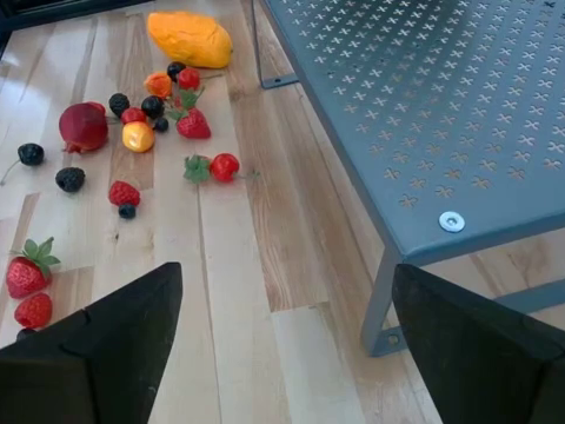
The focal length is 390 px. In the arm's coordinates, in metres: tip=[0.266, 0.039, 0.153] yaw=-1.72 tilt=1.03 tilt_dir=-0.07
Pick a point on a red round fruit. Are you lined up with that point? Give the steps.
Red round fruit: pixel (224, 165)
Where the gripper would land if it went straight down: (306, 406)
Error right in the picture ~ -0.058 m
Error up in the picture ~ 0.195 m
Picture right, in the arm's axes = (cos(yaw), sin(yaw)) = (cos(-1.72), sin(-1.72)) = (-0.149, -0.989)
Picture up, in the arm's axes = (-sin(yaw), cos(yaw)) = (0.989, -0.149)
Move = error right * picture right + error up * picture up = -0.058 * (-0.149, -0.989) + 0.195 * (0.989, -0.149) = (0.201, 0.028) m
Target = tip + move = (0.266, 0.039) + (0.201, 0.028) = (0.467, 0.067) m
Distance to move = sqrt(0.201**2 + 0.028**2) = 0.203 m
Lined up (within 0.02 m)? 0.203 >= 0.02, so no
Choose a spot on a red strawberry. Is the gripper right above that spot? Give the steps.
Red strawberry: pixel (33, 312)
Where the gripper would land if it went straight down: (306, 406)
Error right in the picture ~ -0.198 m
Error up in the picture ~ 0.064 m
Picture right, in the arm's axes = (cos(yaw), sin(yaw)) = (cos(-1.72), sin(-1.72)) = (-0.149, -0.989)
Picture up, in the arm's axes = (-sin(yaw), cos(yaw)) = (0.989, -0.149)
Move = error right * picture right + error up * picture up = -0.198 * (-0.149, -0.989) + 0.064 * (0.989, -0.149) = (0.093, 0.186) m
Target = tip + move = (0.266, 0.039) + (0.093, 0.186) = (0.359, 0.225) m
Distance to move = sqrt(0.093**2 + 0.186**2) = 0.208 m
Lined up (within 0.02 m)? 0.208 >= 0.02, so no
